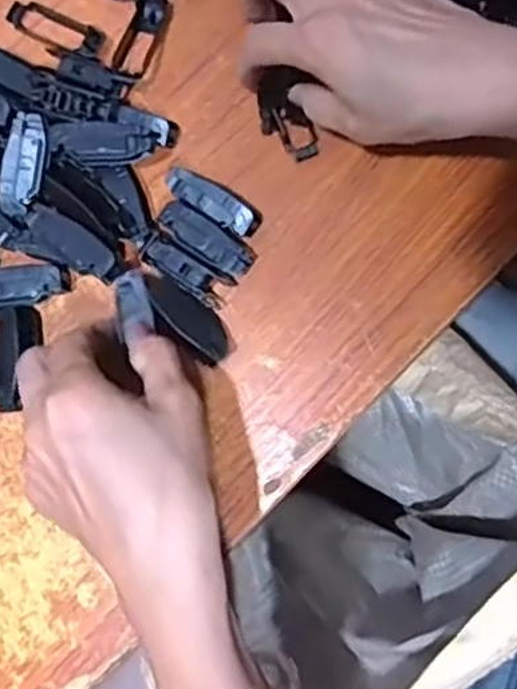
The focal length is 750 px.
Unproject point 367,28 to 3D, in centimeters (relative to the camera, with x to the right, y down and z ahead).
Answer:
(4.4, -12.7, 28.3)

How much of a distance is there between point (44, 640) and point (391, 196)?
26.3 cm

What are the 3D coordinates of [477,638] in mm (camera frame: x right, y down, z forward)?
(100, 130, 351)

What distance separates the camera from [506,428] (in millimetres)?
373

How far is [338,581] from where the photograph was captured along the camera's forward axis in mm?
480

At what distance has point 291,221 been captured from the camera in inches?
14.69

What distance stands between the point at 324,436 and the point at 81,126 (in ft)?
0.615

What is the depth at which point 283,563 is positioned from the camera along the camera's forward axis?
1.641ft

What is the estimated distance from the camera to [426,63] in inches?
10.93

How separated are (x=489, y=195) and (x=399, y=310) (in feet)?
0.241

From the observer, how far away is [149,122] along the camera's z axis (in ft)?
1.213

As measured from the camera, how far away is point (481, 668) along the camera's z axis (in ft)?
1.150

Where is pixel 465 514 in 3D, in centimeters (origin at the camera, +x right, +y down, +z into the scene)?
(13.4, 10.6, 49.0)

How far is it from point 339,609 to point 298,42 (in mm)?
314

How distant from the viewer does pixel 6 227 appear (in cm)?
37.1

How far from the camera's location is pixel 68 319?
38.1cm

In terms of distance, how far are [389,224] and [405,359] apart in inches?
2.65
